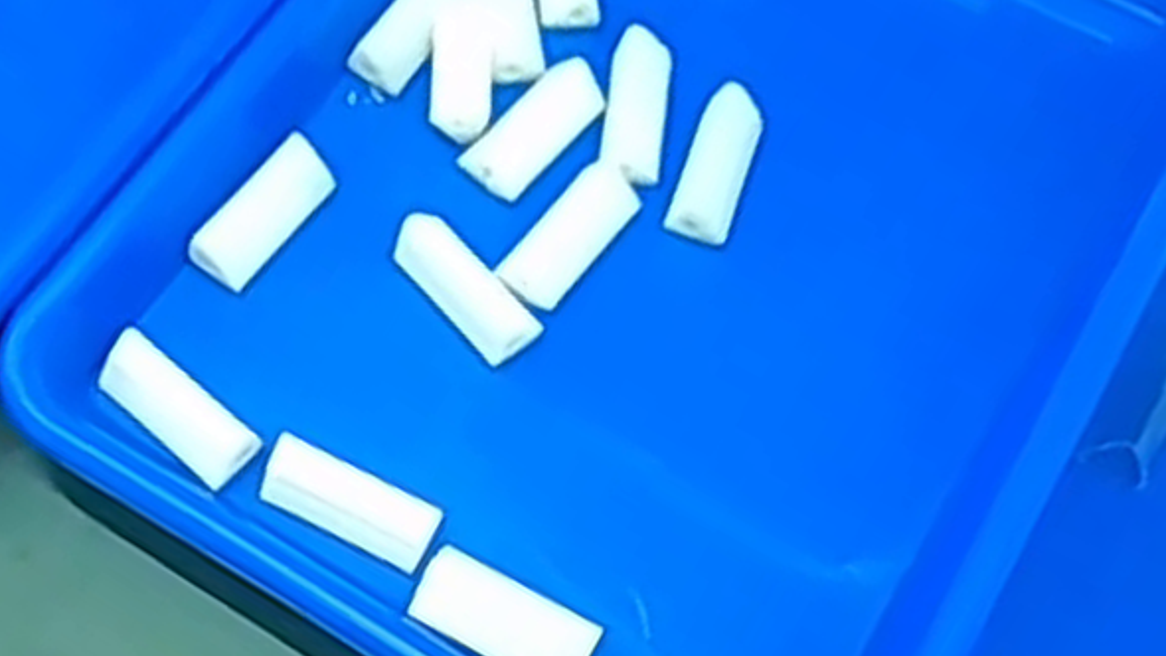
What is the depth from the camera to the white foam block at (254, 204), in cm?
42.2
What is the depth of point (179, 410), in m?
0.386
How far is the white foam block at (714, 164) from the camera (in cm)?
43.4
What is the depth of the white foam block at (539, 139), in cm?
43.7
